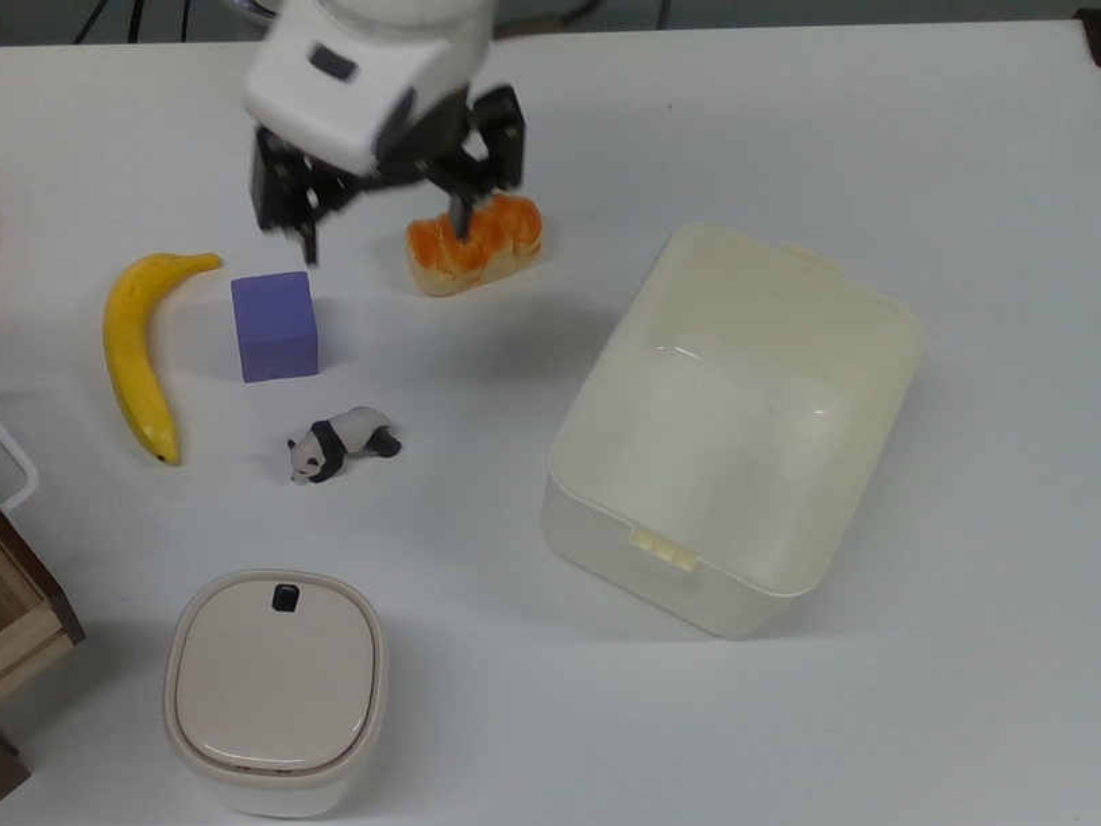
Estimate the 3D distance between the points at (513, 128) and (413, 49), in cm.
13.5
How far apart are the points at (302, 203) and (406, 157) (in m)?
0.087
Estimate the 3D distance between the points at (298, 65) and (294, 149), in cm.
10.8
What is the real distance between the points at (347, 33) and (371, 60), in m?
0.016
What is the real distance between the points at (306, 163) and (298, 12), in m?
0.146
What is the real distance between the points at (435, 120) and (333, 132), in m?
0.084
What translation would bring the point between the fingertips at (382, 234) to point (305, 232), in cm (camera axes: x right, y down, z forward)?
-4.3, 0.7, -3.8
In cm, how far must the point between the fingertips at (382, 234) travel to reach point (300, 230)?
5.9
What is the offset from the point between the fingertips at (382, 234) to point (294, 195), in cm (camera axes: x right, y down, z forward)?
-4.8, -1.1, -5.2
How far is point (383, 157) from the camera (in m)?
0.596
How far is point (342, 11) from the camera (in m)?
0.510
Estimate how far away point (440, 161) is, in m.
0.646
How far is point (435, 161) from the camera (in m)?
0.639
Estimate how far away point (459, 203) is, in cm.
70.0
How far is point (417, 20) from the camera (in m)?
0.506
